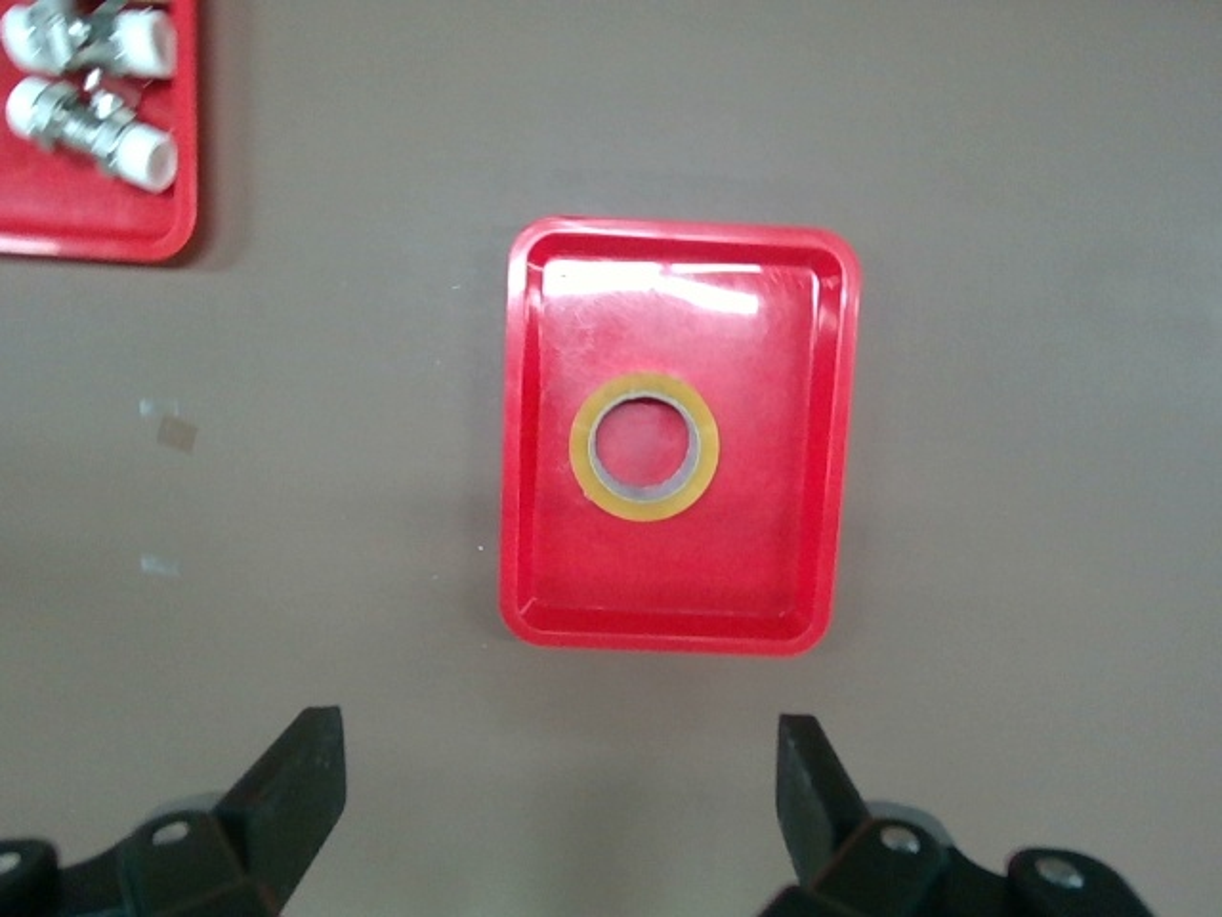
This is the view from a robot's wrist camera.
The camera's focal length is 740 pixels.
Query: If the tape at (631, 501) and the red tray at (736, 316) were each laid flat in a case, which would need the longer case, the tape at (631, 501) or the red tray at (736, 316)? Return JSON.
Result: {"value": "the red tray"}
Query: Would making a life-size cutout of the red tray at (736, 316) as large as the tape at (631, 501) really is require scaling it up? Return JSON.
Result: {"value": "no"}
